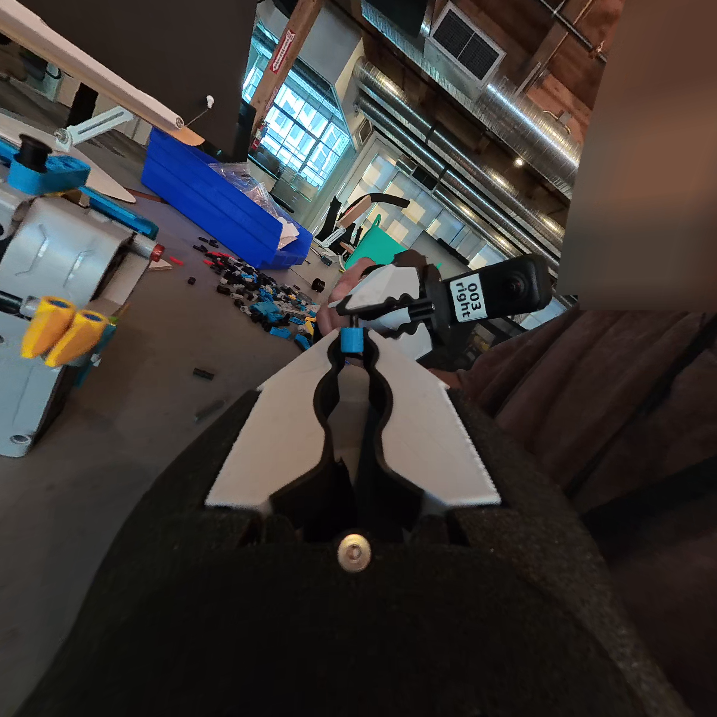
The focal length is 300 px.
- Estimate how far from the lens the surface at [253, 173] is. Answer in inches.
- Approximately 185.9in.
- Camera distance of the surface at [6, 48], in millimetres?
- Approximately 1873mm.
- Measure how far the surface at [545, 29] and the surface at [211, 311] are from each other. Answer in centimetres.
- Approximately 427.5cm.
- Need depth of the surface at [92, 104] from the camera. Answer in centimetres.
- Approximately 174.3cm.
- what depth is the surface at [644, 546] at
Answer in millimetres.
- Approximately 192mm.
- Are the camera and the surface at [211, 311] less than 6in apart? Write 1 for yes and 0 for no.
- 0
